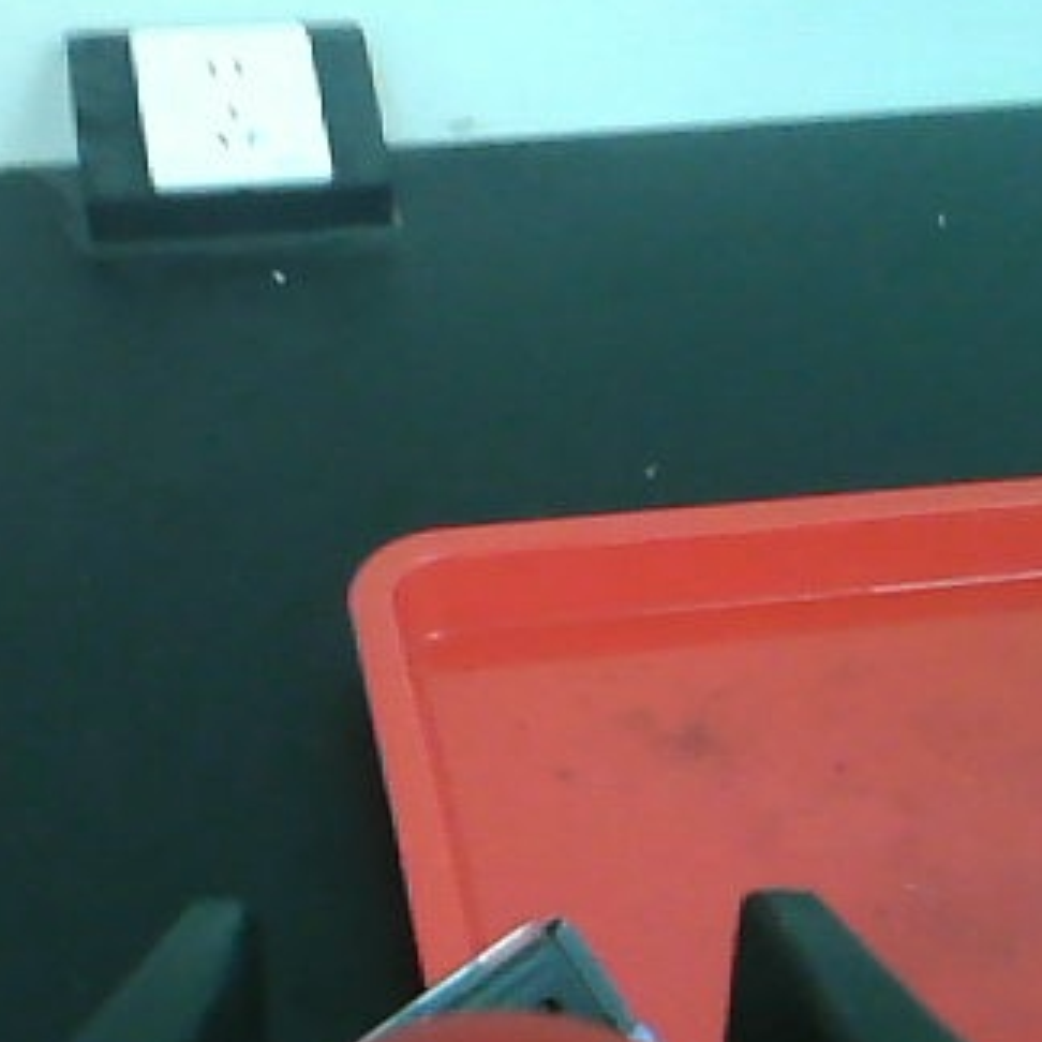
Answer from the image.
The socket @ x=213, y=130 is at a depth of 29.8 in.
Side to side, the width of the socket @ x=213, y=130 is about 5.6 in.
